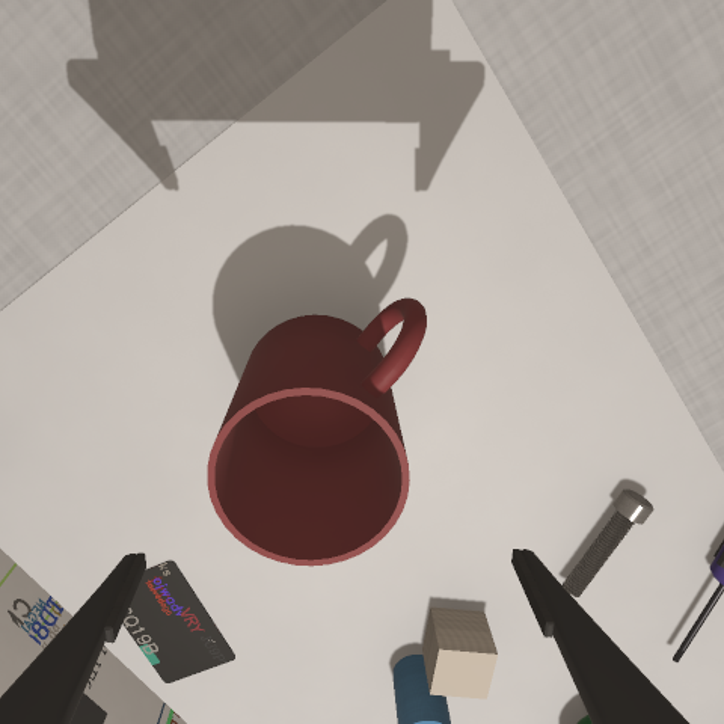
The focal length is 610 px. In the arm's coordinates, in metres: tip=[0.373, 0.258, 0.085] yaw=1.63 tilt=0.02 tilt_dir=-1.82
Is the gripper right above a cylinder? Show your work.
Cylinder: pixel (417, 694)
Where the gripper would land: (333, 349)
Error right in the image ≈ 0.051 m
Error up in the image ≈ -0.212 m
Image right, in the arm's axes = (cos(yaw), sin(yaw)) = (cos(1.63), sin(1.63)) = (-0.059, 0.998)
Image up, in the arm's axes = (-sin(yaw), cos(yaw)) = (-0.998, -0.059)
Move = error right * image right + error up * image up = 0.051 * (-0.059, 0.998) + (-0.212) * (-0.998, -0.059) = (0.209, 0.063) m
New position = tip + move = (0.373, 0.258) + (0.209, 0.063) = (0.582, 0.321) m
Distance to move = sqrt(0.209^2 + 0.063^2) = 0.218 m
Lined up (within 0.02 m)? 0.218 >= 0.02, so no
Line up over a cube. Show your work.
Cube: pixel (459, 653)
Where the gripper would land: (333, 349)
Error right in the image ≈ 0.074 m
Error up in the image ≈ -0.177 m
Image right, in the arm's axes = (cos(yaw), sin(yaw)) = (cos(1.63), sin(1.63)) = (-0.059, 0.998)
Image up, in the arm's axes = (-sin(yaw), cos(yaw)) = (-0.998, -0.059)
Move = error right * image right + error up * image up = 0.074 * (-0.059, 0.998) + (-0.177) * (-0.998, -0.059) = (0.172, 0.084) m
New position = tip + move = (0.373, 0.258) + (0.172, 0.084) = (0.545, 0.342) m
Distance to move = sqrt(0.172^2 + 0.084^2) = 0.191 m
Lined up to begin with (within 0.02 m)? 0.191 >= 0.02, so no
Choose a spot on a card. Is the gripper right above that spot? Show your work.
Card: pixel (174, 625)
Where the gripper would land: (333, 349)
Error right in the image ≈ -0.102 m
Error up in the image ≈ -0.188 m
Image right, in the arm's axes = (cos(yaw), sin(yaw)) = (cos(1.63), sin(1.63)) = (-0.059, 0.998)
Image up, in the arm's axes = (-sin(yaw), cos(yaw)) = (-0.998, -0.059)
Move = error right * image right + error up * image up = -0.102 * (-0.059, 0.998) + (-0.188) * (-0.998, -0.059) = (0.194, -0.091) m
New position = tip + move = (0.373, 0.258) + (0.194, -0.091) = (0.567, 0.167) m
Distance to move = sqrt(0.194^2 + (-0.091)^2) = 0.214 m
Lined up (within 0.02 m)? 0.214 >= 0.02, so no
